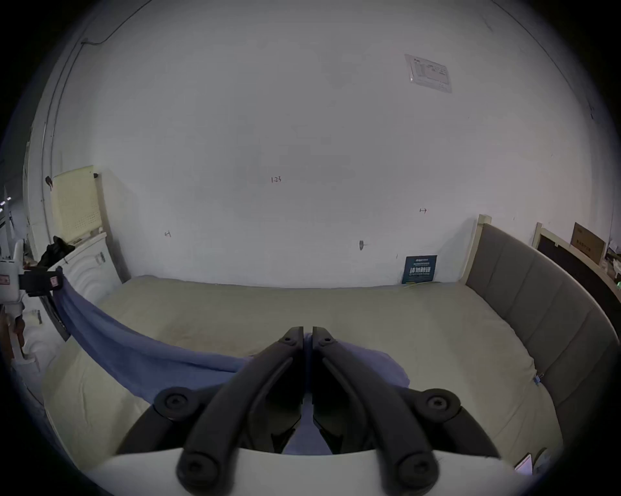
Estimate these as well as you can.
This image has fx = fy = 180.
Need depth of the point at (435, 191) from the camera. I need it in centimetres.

64.0

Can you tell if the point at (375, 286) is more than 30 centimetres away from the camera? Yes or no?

Yes.

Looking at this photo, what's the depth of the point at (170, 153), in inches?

24.2

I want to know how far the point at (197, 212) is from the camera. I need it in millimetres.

727

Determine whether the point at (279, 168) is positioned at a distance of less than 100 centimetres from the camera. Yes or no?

Yes.

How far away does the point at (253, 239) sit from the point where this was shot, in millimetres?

768

